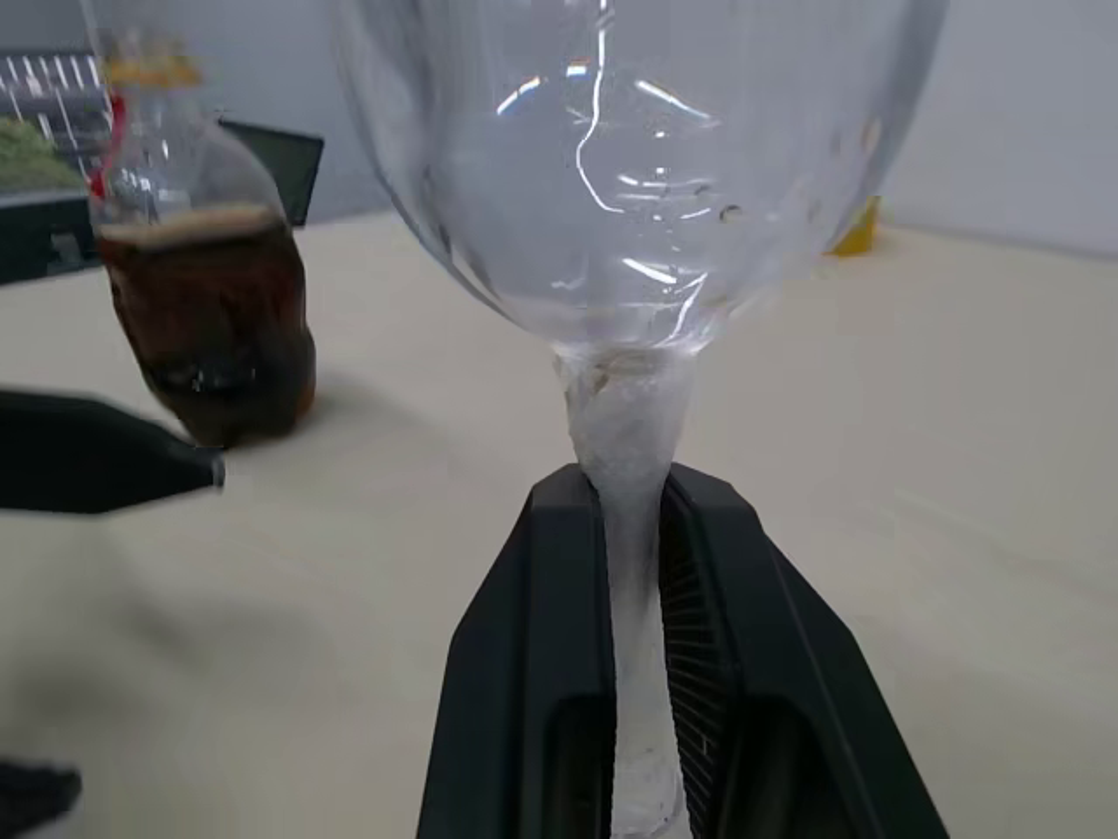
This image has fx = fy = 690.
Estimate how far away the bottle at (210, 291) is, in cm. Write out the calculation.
Real size ≈ 15.7 cm
Edges: (122, 39), (261, 436)
Size in the image = √((261 − 122)² + (436 − 39)²) = 421 px
Depth = focal length × real size / size in the image = 690 × 15.7 / 421 = 25.7 cm
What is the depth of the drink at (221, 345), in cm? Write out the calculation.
Real size ≈ 9.4 cm
Edges: (191, 212), (242, 439)
Size in the image = √((242 − 191)² + (439 − 212)²) = 233 px
Depth = focal length × real size / size in the image = 690 × 9.4 / 233 = 27.8 cm
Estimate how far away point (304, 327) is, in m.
0.310
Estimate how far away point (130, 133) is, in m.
0.239
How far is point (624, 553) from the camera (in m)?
0.090
